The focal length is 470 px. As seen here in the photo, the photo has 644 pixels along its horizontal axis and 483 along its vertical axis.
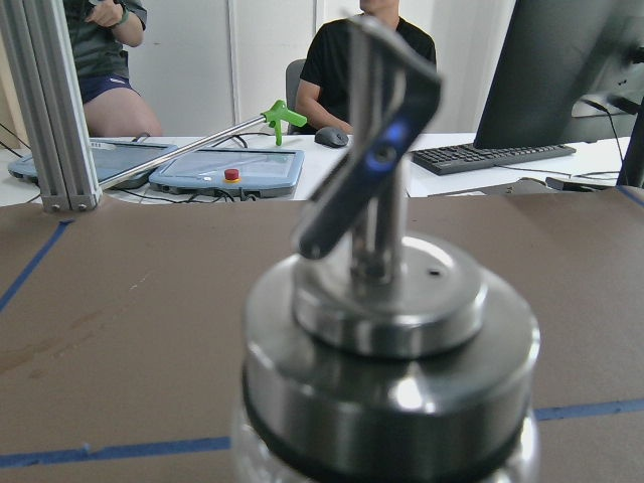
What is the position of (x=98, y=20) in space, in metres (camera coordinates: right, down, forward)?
(-0.679, -0.662, 1.400)

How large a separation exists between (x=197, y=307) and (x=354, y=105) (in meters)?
0.352

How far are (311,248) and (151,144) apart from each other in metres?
1.063

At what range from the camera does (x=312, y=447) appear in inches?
5.62

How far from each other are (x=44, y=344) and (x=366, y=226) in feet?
1.197

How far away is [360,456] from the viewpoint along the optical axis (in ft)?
0.452

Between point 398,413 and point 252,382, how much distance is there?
0.166ft

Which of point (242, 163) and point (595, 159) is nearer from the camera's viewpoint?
point (242, 163)

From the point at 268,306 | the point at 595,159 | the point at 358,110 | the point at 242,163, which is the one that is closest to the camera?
the point at 358,110

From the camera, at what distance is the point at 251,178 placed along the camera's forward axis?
0.937 meters

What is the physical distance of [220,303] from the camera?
453 millimetres

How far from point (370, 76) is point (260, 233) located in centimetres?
46.5

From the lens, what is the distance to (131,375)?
36.7 cm

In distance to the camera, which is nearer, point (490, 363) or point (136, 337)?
point (490, 363)

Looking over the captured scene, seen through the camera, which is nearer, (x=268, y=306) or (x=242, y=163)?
(x=268, y=306)

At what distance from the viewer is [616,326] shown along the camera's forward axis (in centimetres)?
43.6

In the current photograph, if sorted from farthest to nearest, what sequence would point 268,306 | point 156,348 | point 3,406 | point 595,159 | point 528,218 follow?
1. point 595,159
2. point 528,218
3. point 156,348
4. point 3,406
5. point 268,306

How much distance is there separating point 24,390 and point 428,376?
34.0cm

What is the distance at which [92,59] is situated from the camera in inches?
57.49

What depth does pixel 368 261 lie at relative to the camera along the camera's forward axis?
0.152m

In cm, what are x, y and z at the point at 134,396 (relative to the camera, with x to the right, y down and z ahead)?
(-14.1, 11.8, 34.8)

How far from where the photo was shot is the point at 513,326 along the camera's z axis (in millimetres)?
154

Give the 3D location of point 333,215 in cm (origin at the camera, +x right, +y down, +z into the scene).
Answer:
(0.3, -0.7, 14.2)
